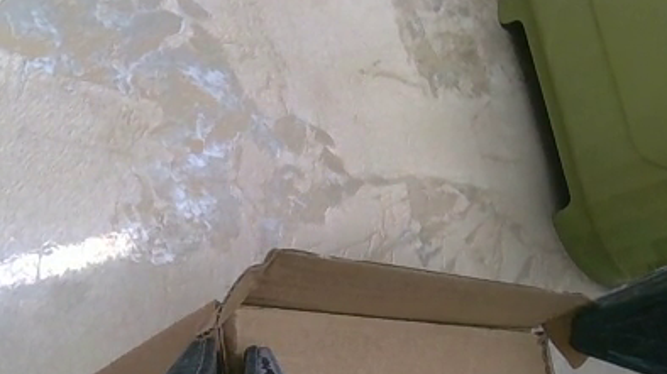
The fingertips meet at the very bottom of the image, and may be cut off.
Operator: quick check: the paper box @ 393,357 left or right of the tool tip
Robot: Right.
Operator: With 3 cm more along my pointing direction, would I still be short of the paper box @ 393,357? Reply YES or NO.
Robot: NO.
